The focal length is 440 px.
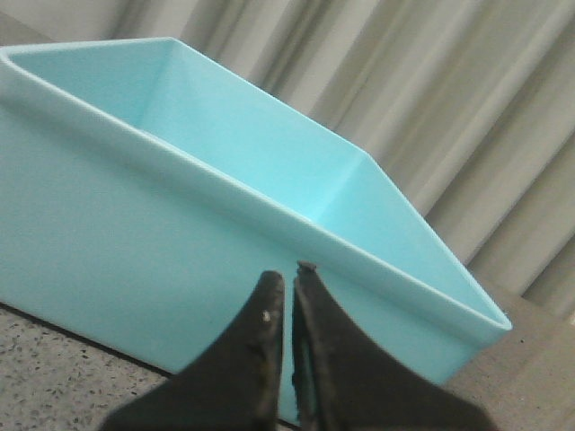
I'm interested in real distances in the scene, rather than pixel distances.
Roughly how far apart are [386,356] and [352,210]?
357mm

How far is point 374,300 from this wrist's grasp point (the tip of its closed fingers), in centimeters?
8.5

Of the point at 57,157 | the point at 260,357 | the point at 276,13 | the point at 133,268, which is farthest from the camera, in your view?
the point at 276,13

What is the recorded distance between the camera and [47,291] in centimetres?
18.5

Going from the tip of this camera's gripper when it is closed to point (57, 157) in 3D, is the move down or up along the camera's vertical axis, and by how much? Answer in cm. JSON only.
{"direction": "up", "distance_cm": 4.7}

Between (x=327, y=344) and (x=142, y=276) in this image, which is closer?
(x=327, y=344)

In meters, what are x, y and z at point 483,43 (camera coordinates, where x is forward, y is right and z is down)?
(0.633, 0.277, -0.218)

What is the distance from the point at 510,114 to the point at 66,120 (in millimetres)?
672

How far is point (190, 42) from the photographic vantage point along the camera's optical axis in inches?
24.50

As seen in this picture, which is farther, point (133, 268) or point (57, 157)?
point (133, 268)

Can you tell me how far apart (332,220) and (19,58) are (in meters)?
0.331

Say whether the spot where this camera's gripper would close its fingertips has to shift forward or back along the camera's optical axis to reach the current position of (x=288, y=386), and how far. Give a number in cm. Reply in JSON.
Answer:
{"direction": "back", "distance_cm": 5.5}

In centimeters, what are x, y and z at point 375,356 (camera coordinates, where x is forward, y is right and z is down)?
(7.3, 1.4, 2.6)

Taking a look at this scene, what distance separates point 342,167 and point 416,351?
0.283 m

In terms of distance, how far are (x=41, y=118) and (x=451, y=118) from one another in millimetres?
618

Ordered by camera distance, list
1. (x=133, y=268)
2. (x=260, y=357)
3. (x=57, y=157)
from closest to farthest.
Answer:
(x=260, y=357)
(x=57, y=157)
(x=133, y=268)

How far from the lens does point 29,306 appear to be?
18.8 cm

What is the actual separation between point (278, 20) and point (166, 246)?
502mm

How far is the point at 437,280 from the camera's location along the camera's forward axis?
265mm

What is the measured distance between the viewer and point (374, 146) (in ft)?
2.223

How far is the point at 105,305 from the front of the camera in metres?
0.189

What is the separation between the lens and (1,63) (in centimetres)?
15.0

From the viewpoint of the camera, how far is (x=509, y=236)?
736 millimetres

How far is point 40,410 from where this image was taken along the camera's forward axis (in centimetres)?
16.4

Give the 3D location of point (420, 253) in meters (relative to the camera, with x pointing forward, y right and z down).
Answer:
(0.295, 0.088, 0.037)

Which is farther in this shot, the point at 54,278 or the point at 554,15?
the point at 554,15

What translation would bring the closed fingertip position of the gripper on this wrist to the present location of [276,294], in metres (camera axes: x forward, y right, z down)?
(-0.020, -0.002, -0.012)
